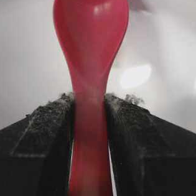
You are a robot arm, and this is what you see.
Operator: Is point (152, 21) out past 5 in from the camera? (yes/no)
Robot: yes
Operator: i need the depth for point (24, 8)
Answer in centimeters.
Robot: 23.5 cm, roughly.
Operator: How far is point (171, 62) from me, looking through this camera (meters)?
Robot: It's about 0.226 m away.
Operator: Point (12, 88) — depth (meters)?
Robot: Its depth is about 0.244 m.
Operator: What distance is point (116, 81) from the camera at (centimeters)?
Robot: Close to 24.1 cm.
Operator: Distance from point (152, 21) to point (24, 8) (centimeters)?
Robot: The distance is about 7.5 cm.
